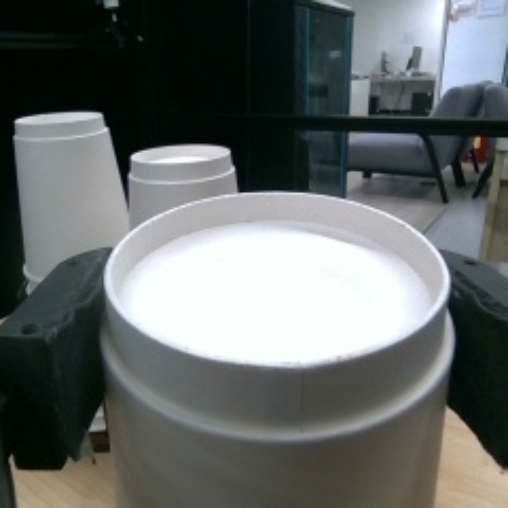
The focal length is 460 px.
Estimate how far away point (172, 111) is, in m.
1.513
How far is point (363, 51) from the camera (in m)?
5.546
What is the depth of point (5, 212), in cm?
122.5
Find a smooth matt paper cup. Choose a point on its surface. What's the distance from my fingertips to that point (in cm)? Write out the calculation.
Where the fingertips would meet: at (265, 280), depth ≈ 11.2 cm
Smooth matt paper cup: at (278, 337), depth ≈ 7.8 cm
Ahead = object depth − fingertip depth = 7.8 − 11.2 = -3.4 cm
Right of the fingertips ≈ 0.0 cm
Down from the fingertips ≈ 0.8 cm
Straight-line distance = √(ahead² + right² + down²) = √((-3.4)² + 0.0² + 0.8²) = 3.5 cm
